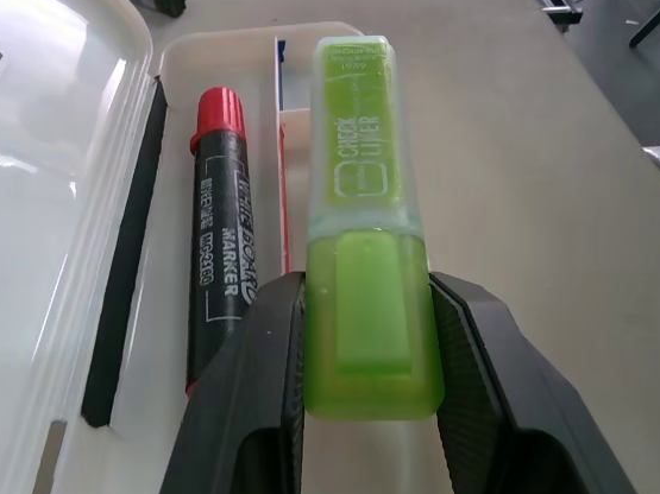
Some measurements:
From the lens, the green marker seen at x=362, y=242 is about 4 inches away.
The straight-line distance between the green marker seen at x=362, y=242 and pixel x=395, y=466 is 2 inches.
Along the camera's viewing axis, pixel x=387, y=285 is 3 inches out.
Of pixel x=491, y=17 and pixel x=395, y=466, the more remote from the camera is pixel x=491, y=17.
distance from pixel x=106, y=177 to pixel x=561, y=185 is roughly 6 inches
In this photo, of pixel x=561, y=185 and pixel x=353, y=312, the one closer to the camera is pixel x=353, y=312.
